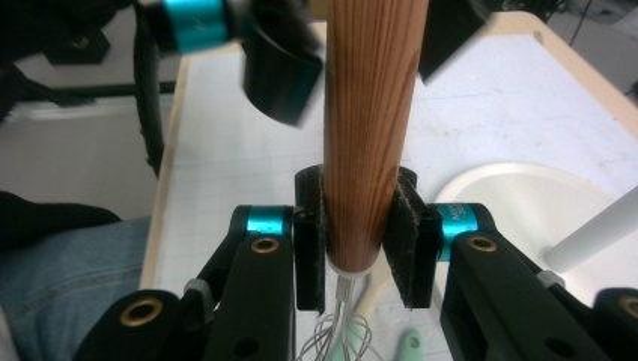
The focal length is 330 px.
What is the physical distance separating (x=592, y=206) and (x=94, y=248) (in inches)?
18.84

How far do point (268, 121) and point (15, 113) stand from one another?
151.5 centimetres

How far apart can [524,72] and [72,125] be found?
1.497 meters

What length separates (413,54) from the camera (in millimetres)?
65

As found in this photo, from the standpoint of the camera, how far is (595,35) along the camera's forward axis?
176.9 centimetres

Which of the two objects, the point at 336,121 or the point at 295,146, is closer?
the point at 336,121

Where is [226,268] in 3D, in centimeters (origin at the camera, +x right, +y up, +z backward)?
(-2.0, -1.9, -6.9)

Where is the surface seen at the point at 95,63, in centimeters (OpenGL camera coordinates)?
(-104.7, 54.3, -151.8)

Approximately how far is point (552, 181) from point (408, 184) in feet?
0.968

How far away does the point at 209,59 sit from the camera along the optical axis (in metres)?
0.442

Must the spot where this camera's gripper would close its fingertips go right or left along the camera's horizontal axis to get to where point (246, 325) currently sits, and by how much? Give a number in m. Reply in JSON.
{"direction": "left", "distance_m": 0.020}

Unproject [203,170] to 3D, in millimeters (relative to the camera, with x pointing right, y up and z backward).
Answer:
(-115, 9, -325)

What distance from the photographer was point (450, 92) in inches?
16.00

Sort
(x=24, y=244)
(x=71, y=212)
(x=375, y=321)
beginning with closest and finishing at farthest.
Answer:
(x=375, y=321), (x=24, y=244), (x=71, y=212)

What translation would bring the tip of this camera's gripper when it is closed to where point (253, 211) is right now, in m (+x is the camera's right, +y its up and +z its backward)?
(-0.025, -0.001, 0.033)

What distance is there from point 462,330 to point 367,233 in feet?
0.102

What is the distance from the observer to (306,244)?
0.077 meters

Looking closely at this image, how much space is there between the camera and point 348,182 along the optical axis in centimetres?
7.9

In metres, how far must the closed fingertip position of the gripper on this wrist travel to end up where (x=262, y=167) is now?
0.227

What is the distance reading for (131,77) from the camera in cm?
145.9

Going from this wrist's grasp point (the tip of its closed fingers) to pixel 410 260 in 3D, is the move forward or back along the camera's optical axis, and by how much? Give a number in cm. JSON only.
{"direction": "back", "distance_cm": 3.5}

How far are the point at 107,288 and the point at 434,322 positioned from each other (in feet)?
0.991

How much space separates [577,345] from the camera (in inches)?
1.74

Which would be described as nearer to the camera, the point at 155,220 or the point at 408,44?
the point at 408,44

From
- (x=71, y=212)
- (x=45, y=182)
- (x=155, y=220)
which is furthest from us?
(x=45, y=182)

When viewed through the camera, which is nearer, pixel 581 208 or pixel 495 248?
pixel 495 248

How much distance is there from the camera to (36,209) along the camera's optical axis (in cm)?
34.4
